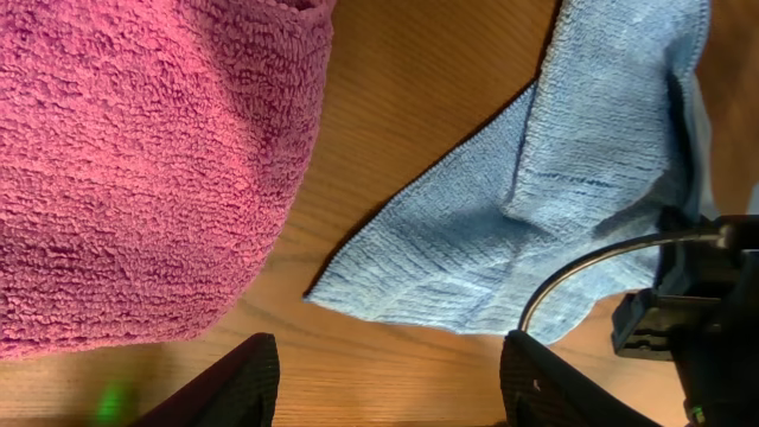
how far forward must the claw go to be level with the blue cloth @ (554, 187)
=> Roughly 18.2 centimetres.
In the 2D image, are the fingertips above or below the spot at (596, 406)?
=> Above.
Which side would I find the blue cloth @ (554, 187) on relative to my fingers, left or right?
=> Right.
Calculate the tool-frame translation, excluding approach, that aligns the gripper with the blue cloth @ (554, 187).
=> 12.2 centimetres right and 3.0 centimetres down.
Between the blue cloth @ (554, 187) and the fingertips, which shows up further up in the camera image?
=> The blue cloth @ (554, 187).
